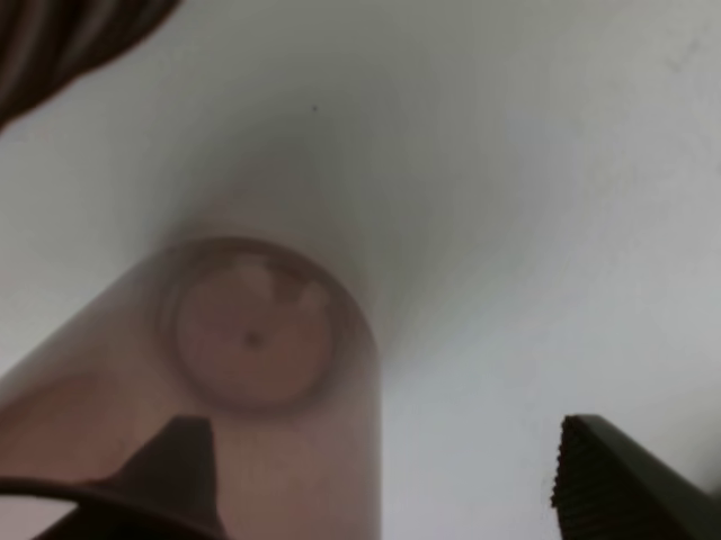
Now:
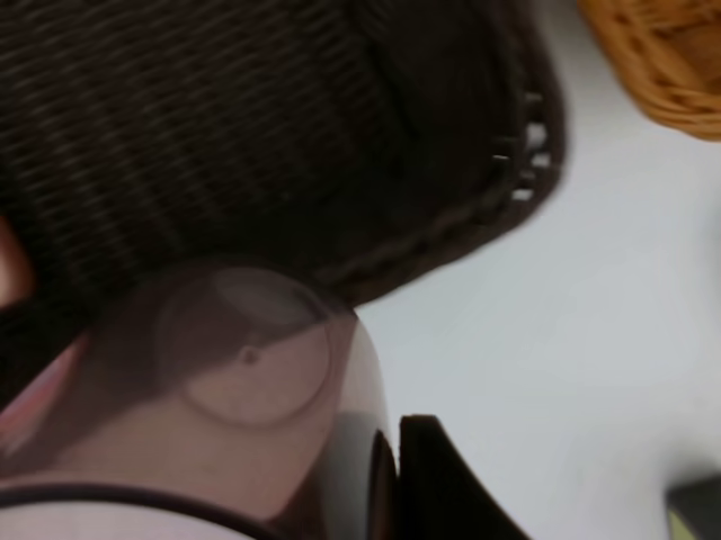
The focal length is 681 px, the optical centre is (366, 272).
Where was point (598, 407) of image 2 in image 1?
[566, 366]
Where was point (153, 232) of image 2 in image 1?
out of view
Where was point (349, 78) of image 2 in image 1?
out of view
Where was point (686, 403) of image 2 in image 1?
out of view
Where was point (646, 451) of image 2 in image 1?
[658, 435]
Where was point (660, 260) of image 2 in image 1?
[691, 64]
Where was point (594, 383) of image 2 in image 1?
[555, 323]
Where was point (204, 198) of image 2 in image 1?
out of view
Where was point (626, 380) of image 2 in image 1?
[620, 315]
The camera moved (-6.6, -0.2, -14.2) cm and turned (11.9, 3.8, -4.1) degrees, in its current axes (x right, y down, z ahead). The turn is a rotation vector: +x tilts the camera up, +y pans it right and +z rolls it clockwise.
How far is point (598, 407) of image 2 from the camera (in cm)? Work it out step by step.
Same point in image 1: (566, 366)
Lens distortion: small
With the camera's turn undone = (566, 366) rotated by (-11.9, -3.8, 4.1) degrees = (514, 527)
Disparity in y = 527 - 407 = 120 px
Pixels from centre = 527 - 272 = 255 px
Depth = (focal length * move down - pixels from centre * move ahead) / disparity = (681 * (-0.2) - 255 * (-14.2)) / 120 = (-136.2 - (-3621)) / 120 = 3484.8 / 120 = 29.0 cm
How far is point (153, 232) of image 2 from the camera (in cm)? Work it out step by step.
Same point in image 1: out of view, so can't triangulate
Estimated depth: about 27.3 cm
